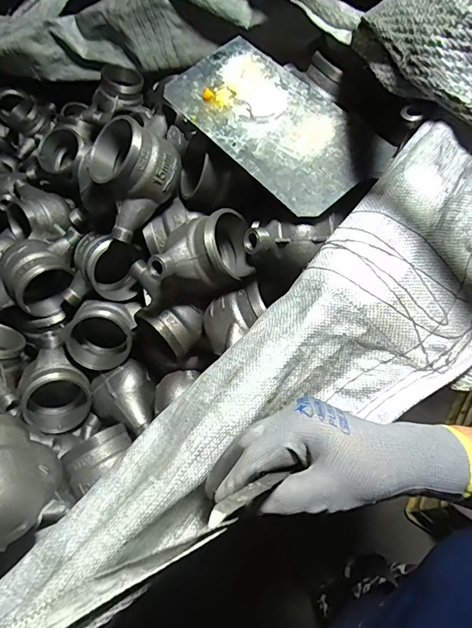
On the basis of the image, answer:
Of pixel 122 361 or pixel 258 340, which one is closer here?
pixel 258 340

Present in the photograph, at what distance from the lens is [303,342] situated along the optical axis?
1.107 feet

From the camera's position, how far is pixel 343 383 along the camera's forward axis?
1.193 feet

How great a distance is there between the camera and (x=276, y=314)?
367mm

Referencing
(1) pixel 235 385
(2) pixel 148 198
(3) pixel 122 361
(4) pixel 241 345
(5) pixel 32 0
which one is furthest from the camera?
(5) pixel 32 0

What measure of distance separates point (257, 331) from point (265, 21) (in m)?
0.516

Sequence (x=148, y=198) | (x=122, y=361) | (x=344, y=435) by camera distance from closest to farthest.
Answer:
(x=344, y=435), (x=148, y=198), (x=122, y=361)

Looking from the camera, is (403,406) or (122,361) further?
(122,361)

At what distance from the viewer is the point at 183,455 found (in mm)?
318

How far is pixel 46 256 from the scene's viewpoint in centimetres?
56.6

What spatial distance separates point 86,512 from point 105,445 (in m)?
0.141

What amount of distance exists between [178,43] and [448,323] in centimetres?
68.8

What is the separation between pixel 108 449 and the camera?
1.595 ft

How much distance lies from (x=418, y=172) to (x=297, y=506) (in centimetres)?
31.2

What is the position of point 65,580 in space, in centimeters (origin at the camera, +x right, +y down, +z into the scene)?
(-11.8, 18.5, 29.7)

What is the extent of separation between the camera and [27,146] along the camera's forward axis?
978mm

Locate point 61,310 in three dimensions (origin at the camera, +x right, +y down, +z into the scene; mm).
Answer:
(-241, -5, 595)

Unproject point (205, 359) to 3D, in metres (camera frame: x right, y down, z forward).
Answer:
(-0.039, 0.059, 0.553)

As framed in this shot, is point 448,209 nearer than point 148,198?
Yes

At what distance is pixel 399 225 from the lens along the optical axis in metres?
0.374

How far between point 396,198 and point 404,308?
103mm

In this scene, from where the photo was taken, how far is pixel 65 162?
74.2cm

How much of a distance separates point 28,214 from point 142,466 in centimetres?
49.9
